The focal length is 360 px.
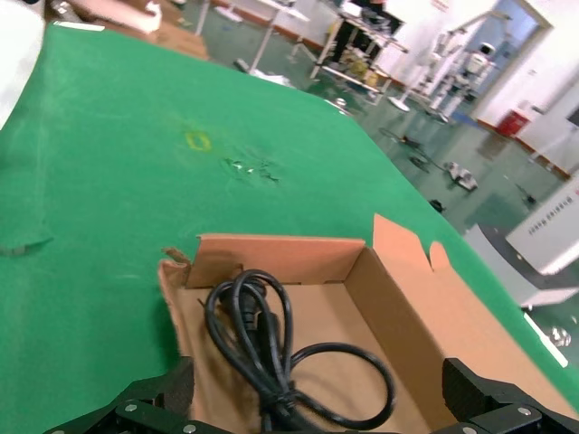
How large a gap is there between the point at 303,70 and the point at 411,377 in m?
4.59

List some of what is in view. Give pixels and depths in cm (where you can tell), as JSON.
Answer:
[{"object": "coiled cord", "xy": [263, 347]}, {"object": "box floor", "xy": [326, 312], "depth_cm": 33.6}]

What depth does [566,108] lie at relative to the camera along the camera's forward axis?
5.86m

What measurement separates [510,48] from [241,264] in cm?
689.1

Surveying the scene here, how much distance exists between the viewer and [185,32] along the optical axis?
6.577 ft

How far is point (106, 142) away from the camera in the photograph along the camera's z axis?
37.4 centimetres

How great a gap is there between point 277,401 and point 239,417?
0.04m

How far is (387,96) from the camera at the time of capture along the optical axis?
536.3cm

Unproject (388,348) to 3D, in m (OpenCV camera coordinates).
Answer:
(0.090, 0.121, 0.329)

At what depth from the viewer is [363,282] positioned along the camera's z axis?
358 mm

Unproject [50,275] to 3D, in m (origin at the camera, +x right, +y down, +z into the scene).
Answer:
(-0.166, 0.039, 0.241)

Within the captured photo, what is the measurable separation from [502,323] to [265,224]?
343mm

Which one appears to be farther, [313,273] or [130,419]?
[313,273]

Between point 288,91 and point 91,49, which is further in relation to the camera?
point 288,91

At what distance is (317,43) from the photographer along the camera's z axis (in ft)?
16.91

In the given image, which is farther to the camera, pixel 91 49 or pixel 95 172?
pixel 91 49

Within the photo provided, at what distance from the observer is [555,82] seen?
5835 millimetres

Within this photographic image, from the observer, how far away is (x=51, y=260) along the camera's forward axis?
0.813ft
